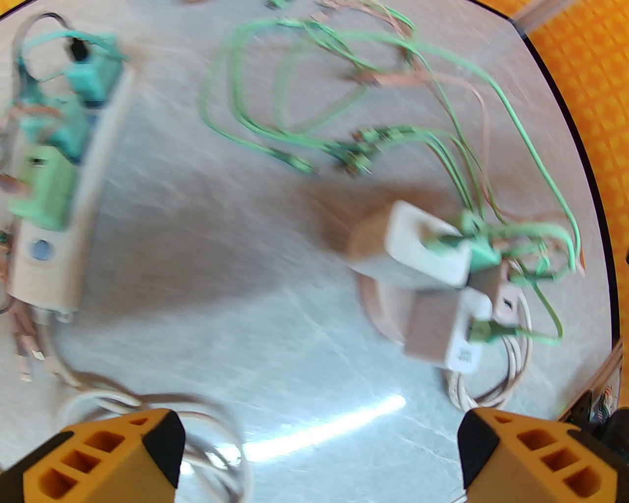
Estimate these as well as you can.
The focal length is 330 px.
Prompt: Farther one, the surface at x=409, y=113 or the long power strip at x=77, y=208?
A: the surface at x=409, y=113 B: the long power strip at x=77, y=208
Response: A

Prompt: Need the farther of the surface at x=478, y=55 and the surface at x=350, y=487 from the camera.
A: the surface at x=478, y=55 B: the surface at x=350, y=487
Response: A

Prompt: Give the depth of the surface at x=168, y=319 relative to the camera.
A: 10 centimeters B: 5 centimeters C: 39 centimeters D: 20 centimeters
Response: D

